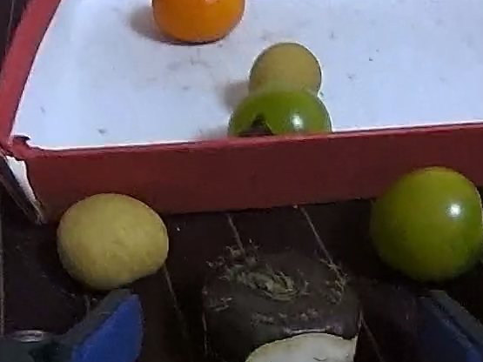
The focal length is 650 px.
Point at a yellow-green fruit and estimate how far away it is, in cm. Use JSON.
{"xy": [113, 241], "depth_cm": 16.8}
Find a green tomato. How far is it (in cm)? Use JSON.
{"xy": [427, 221], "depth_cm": 17.5}
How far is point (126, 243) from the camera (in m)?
0.170
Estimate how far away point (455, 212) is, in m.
0.175
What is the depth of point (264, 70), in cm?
24.4
